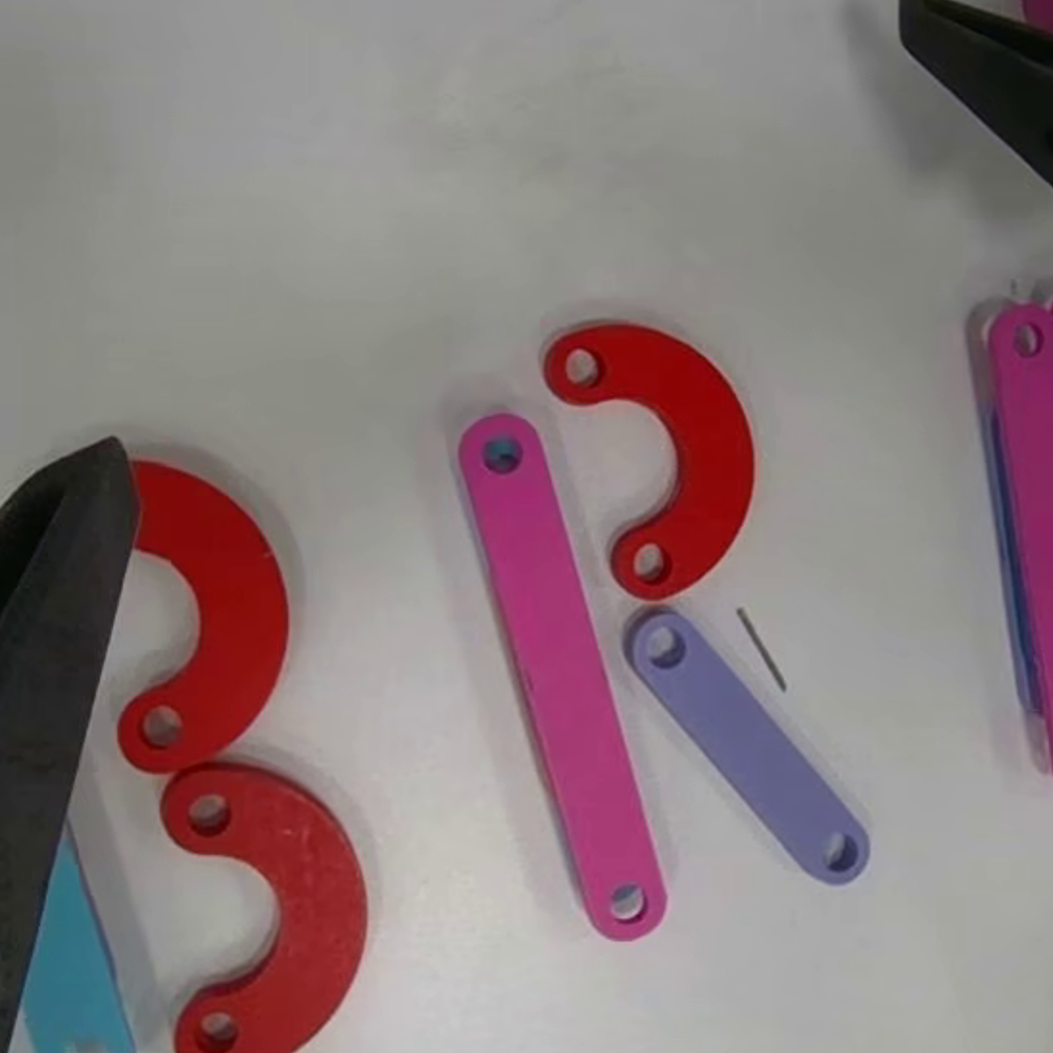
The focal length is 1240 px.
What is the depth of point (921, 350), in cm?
32.8
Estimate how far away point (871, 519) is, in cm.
32.5
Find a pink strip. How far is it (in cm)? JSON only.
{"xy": [535, 583], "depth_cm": 29.4}
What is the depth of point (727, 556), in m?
0.316
